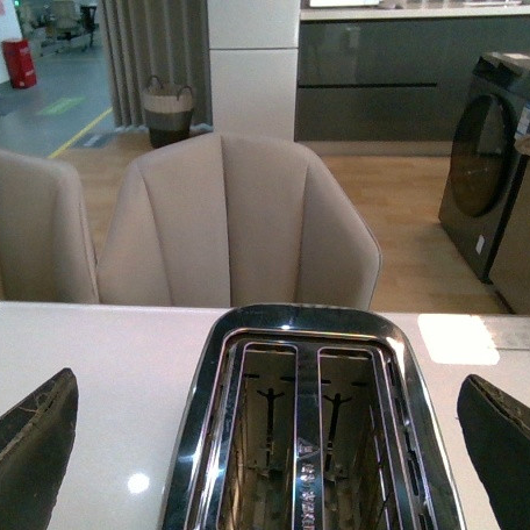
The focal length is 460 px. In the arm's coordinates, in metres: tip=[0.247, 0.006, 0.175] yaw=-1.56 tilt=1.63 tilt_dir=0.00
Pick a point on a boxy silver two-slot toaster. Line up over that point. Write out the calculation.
Boxy silver two-slot toaster: pixel (305, 448)
Going straight down, the gripper lands: below the picture
Gap right in the picture ≈ 0.031 m
Gap up in the picture ≈ 0.117 m
Picture right, in the arm's axes = (cos(yaw), sin(yaw)) = (cos(-1.56), sin(-1.56)) = (0.011, -1.000)
Picture up, in the arm's axes = (-sin(yaw), cos(yaw)) = (1.000, 0.011)
Move = gap right * picture right + gap up * picture up = 0.031 * (0.011, -1.000) + 0.117 * (1.000, 0.011) = (0.117, -0.030) m
New position = tip + move = (0.247, 0.006) + (0.117, -0.030) = (0.364, -0.024) m
Distance to move = sqrt(0.117^2 + (-0.030)^2) = 0.121 m
Already lined up (within 0.02 m)? 0.121 >= 0.02, so no
